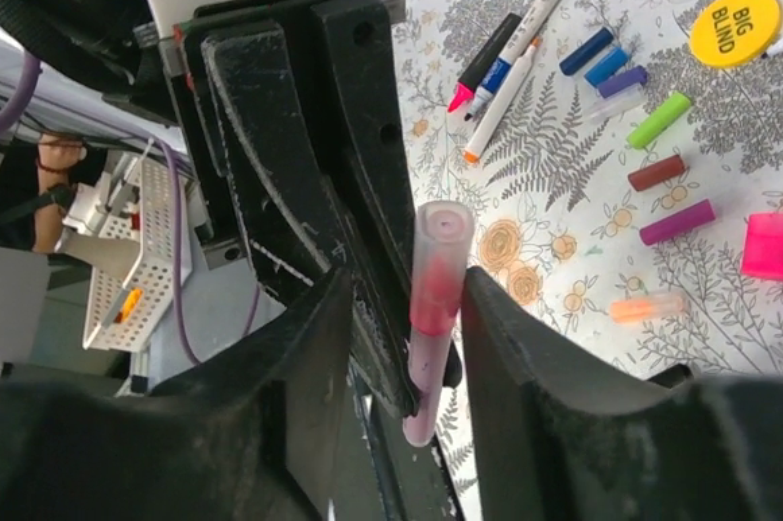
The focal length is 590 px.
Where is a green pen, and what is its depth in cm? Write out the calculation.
Pixel: (666, 113)
Opposite edges: (631, 147), (685, 96)
Apparent size = sqrt((685 - 631)**2 + (147 - 96)**2) = 74 px
Actual size ~ 4.2 cm
Depth = focal length * actual size / apparent size = 590 * 4.2 / 74 = 33.5 cm
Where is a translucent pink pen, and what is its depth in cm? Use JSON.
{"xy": [444, 221], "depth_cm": 12.9}
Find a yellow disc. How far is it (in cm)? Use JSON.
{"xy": [737, 23], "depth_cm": 33.9}
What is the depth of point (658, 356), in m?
0.31
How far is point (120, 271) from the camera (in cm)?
93.6
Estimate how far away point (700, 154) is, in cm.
33.6
